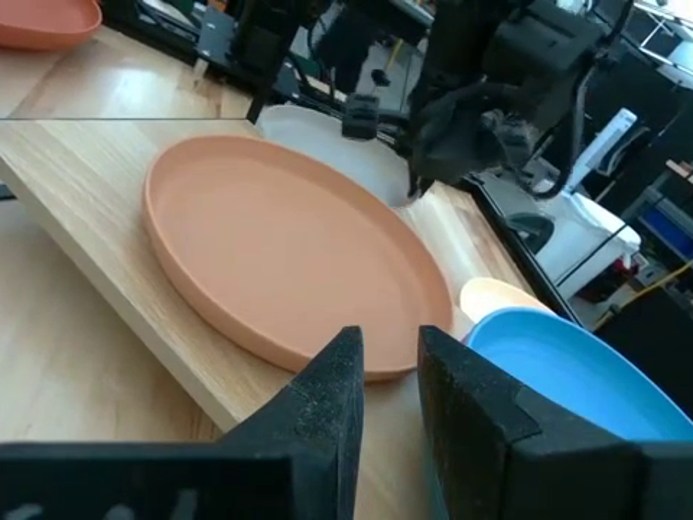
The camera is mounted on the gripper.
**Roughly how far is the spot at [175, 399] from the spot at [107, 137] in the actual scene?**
Approximately 0.150 m

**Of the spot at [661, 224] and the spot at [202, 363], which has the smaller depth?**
The spot at [202, 363]

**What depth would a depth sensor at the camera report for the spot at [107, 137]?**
Approximately 0.261 m

